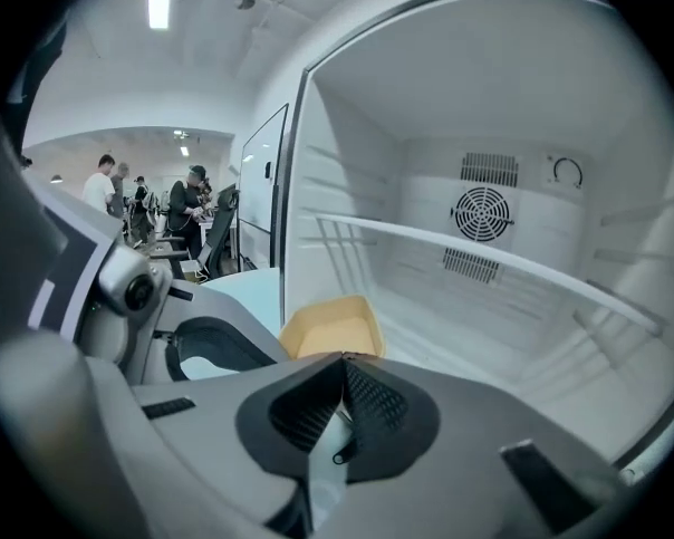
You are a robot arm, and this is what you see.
Prompt: Tell me the distance from the viewpoint to the spot at (439, 278). In millimeters, please. Roughly is fine.
Response: 263 mm

Prompt: I'm trying to tell which is farther from the camera, the spot at (286, 207) or the shelf at (488, 254).
Response: the spot at (286, 207)

Prompt: distance from camera to the open fridge at (488, 209), in millimeters? Roughly is fine.
Response: 186 mm

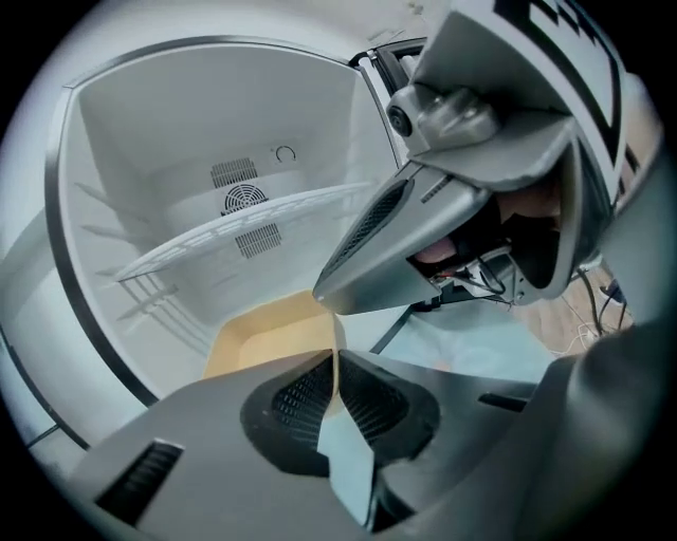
Prompt: Tell me the distance from the viewpoint to the yellow container at (264, 336). In millimeters, please. Roughly is fine.
Response: 172 mm

Prompt: I'm trying to tell which is farther from the camera, the spot at (284, 132) or the spot at (218, 340).
Response: the spot at (284, 132)

Prompt: distance from camera to the spot at (290, 263), in millimeters? Roughly is fine.
Response: 339 mm

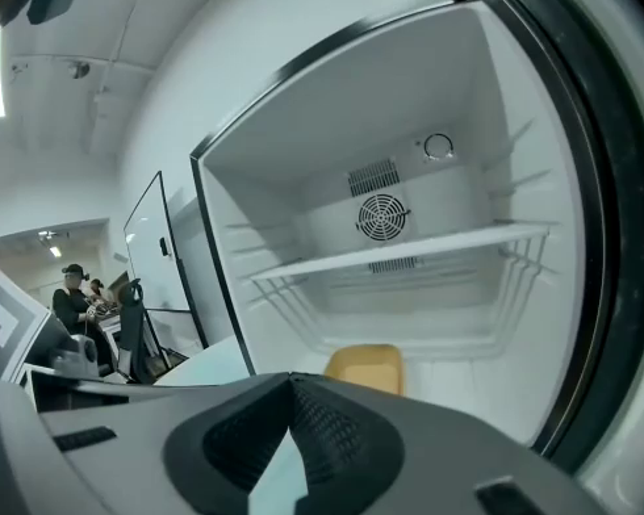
Prompt: Tell me the distance from the viewpoint to the spot at (189, 305). In millimeters, please. Roughly is fine.
Response: 965 mm

Prompt: I'm trying to tell which is farther from the camera, the spot at (293, 122) or the spot at (143, 234).
Response: the spot at (143, 234)

Prompt: distance from camera to the spot at (120, 275), in millimeters? Roughly is fine.
Response: 2147 mm

